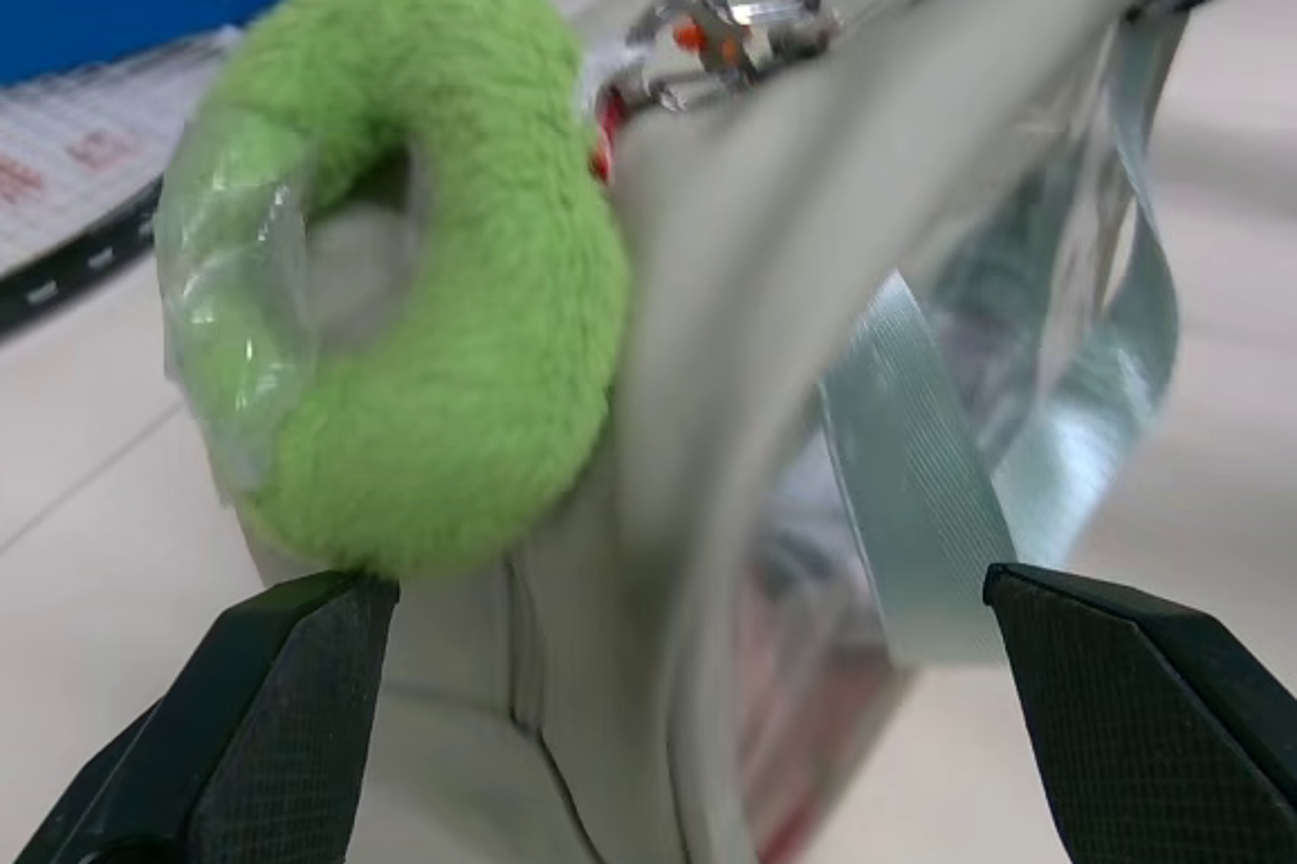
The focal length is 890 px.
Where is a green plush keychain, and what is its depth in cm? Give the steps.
Position in the image: (427, 443)
Edge pixels: (162, 282), (627, 282)
Apparent span = 627 − 162 = 465 px
True span ≈ 5.1 cm
Depth = focal length × true span ÷ apparent span = 890 × 5.1 ÷ 465 = 9.8 cm
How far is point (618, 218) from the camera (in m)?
0.11
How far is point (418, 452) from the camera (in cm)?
9.0
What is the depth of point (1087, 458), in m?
0.19
